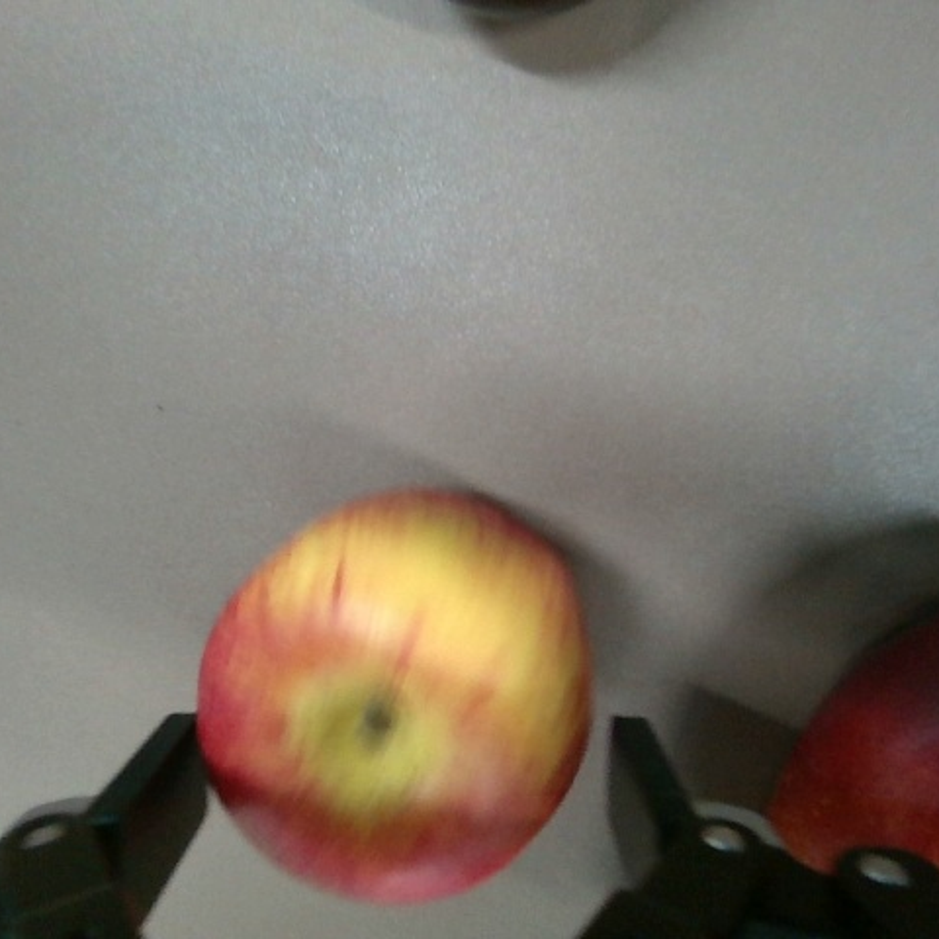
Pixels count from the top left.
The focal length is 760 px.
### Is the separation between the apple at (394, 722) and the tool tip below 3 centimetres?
No

